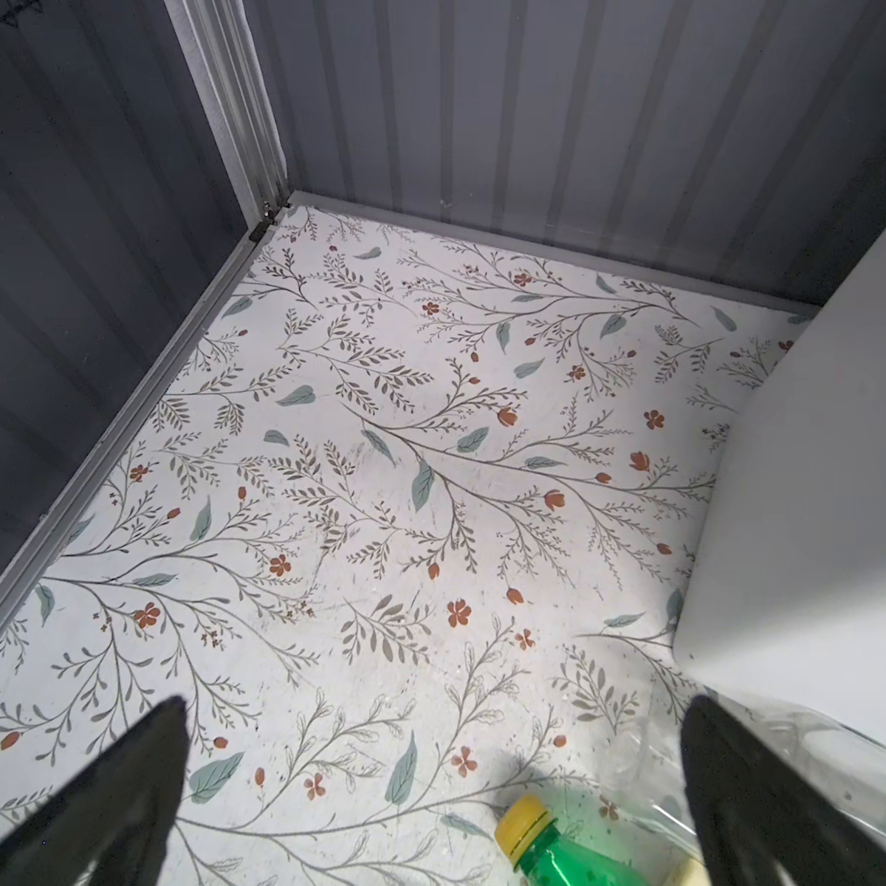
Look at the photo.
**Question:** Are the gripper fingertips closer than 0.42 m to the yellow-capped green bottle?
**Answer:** yes

